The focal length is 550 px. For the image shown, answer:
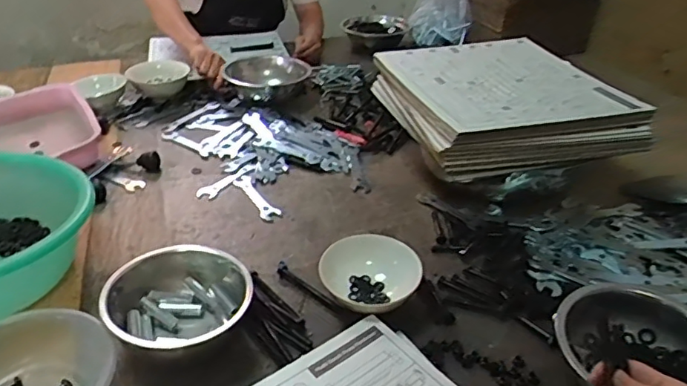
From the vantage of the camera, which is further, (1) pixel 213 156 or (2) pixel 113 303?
(1) pixel 213 156

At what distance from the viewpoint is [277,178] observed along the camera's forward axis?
1.046 m

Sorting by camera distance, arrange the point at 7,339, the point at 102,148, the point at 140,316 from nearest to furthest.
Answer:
the point at 7,339
the point at 140,316
the point at 102,148

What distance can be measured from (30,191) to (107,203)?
0.122 meters

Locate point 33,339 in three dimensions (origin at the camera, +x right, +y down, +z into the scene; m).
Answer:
(-0.360, 0.170, 0.634)

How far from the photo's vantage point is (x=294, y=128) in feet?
3.957

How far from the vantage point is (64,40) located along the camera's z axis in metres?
2.484

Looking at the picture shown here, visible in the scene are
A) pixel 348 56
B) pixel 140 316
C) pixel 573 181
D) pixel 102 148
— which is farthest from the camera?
pixel 348 56

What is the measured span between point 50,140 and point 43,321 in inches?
24.23

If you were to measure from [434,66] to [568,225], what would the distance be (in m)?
0.393

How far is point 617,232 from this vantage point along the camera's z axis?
2.948 feet

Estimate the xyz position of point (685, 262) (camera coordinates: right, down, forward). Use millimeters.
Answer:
(516, 105, 824)

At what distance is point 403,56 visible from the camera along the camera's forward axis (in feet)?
3.645

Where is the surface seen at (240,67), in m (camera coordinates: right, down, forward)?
(-0.267, -0.323, 1.408)

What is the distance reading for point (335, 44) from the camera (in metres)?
1.705

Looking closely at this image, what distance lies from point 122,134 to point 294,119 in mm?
380

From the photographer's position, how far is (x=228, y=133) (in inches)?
47.35

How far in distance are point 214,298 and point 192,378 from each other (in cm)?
11.2

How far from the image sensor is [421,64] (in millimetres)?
1074

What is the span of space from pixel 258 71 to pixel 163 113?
0.878ft

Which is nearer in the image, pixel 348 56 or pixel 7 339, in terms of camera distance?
pixel 7 339

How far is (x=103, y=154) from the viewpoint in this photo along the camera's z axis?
43.26 inches

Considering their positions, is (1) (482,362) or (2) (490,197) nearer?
(1) (482,362)
